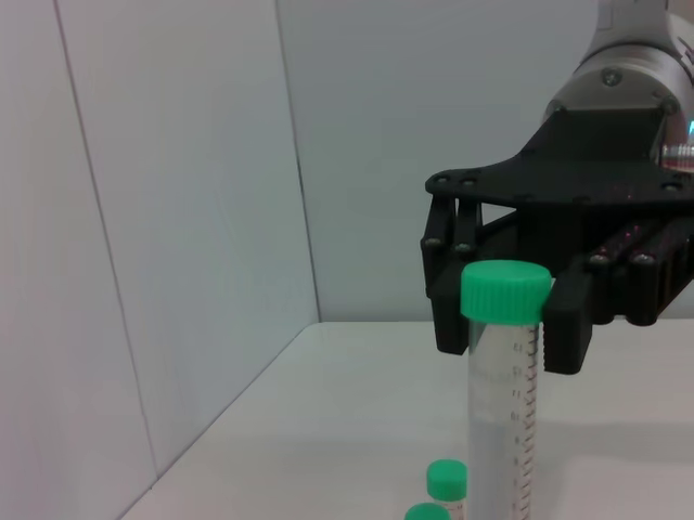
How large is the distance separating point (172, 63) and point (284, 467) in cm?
35.3

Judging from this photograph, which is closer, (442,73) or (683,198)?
(683,198)

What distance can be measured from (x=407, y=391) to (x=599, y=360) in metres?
0.199

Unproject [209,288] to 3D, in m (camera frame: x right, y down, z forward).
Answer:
(-0.123, 0.024, 0.625)

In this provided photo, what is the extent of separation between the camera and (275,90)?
0.765 meters

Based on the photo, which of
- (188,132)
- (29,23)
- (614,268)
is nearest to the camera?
(614,268)

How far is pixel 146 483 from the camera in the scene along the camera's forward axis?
533 mm

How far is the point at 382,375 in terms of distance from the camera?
69.3cm

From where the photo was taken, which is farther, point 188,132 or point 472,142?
point 472,142

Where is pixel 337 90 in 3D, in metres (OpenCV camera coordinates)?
(-0.002, -0.202, 0.773)

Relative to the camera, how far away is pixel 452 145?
0.755 metres

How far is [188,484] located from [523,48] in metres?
0.539

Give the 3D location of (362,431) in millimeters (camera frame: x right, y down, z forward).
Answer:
(20, 149, 584)

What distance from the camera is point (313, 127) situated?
79.6 centimetres

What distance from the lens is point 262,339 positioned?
0.730m

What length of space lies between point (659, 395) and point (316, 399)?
1.029 ft

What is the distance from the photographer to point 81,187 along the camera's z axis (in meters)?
0.464

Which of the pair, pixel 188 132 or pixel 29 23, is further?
pixel 188 132

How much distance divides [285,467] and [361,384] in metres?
0.158

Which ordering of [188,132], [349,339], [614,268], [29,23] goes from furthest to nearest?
[349,339] > [188,132] > [29,23] > [614,268]

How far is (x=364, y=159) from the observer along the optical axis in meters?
0.790

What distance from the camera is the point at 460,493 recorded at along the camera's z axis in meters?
0.312

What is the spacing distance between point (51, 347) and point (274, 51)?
45.6cm
